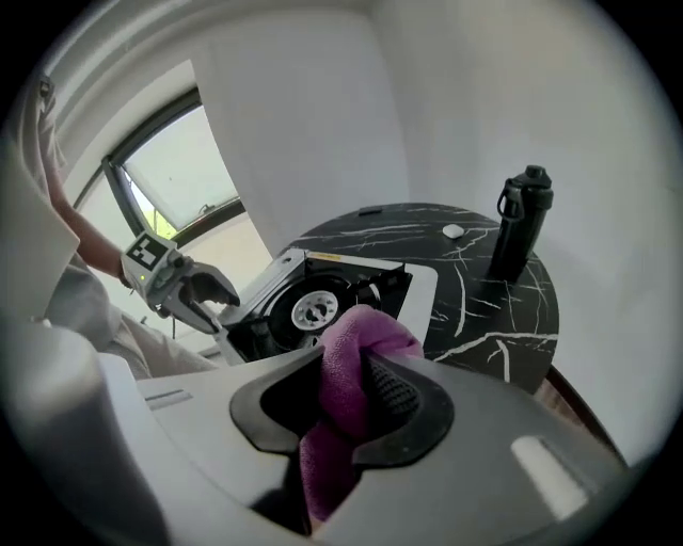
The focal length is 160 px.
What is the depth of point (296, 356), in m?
0.082
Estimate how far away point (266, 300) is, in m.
0.255
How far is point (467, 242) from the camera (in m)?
0.364
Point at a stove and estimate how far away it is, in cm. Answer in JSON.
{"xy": [304, 290], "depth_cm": 25.0}
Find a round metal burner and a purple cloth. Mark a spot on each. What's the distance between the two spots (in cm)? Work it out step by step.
Round metal burner: at (314, 311), depth ≈ 22.0 cm
Purple cloth: at (339, 406), depth ≈ 7.4 cm
Gap across the image ≈ 4.5 cm
Depth gap = 22.0 - 7.4 = 14.6 cm
Total distance = √(gap across the image² + depth gap²) = √(4.5² + 14.6²) = 15.3 cm
